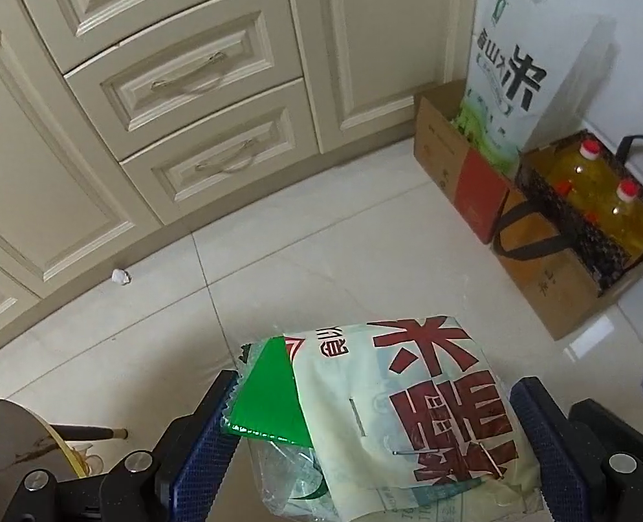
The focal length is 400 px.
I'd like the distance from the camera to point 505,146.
Approximately 618 mm

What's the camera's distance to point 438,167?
Approximately 859 mm

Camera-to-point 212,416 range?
Approximately 93 mm

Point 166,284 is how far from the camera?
Approximately 879 mm

